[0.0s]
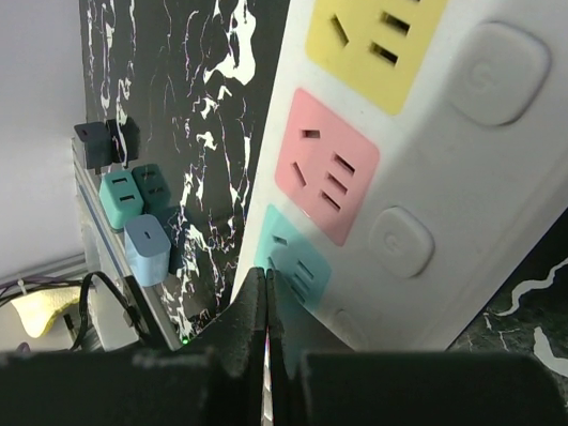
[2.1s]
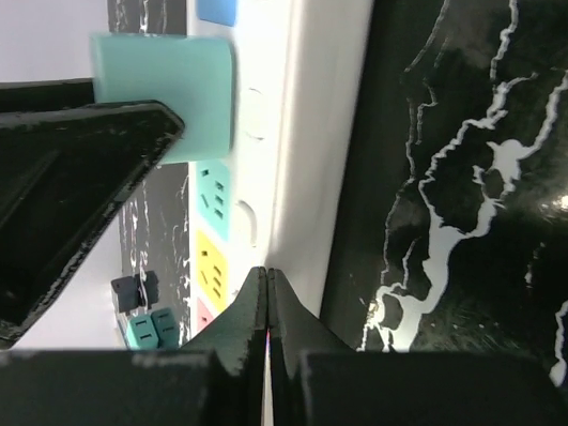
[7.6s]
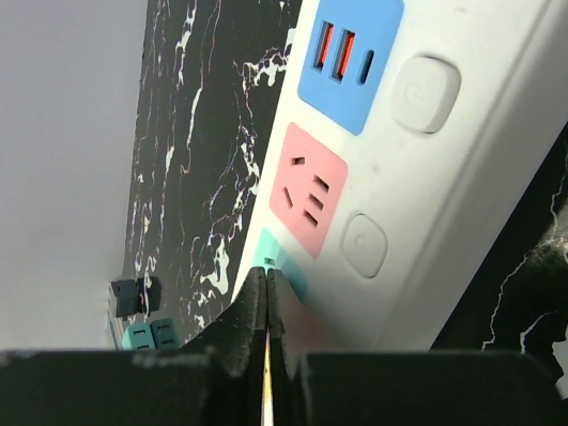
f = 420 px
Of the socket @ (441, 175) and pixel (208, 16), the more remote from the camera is pixel (208, 16).
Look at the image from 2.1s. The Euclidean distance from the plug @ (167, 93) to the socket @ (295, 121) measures 4 cm.
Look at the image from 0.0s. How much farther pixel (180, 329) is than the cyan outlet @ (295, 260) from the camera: 24 cm.
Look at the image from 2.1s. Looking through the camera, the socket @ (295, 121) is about 13 cm away.
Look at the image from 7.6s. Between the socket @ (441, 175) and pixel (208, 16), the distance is 22 cm.
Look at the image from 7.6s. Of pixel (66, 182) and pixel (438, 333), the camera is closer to pixel (438, 333).
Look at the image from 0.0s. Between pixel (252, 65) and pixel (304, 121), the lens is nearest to pixel (304, 121).
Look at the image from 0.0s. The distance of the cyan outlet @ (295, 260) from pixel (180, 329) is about 28 cm.
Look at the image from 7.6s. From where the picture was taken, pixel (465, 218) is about 10 cm away.
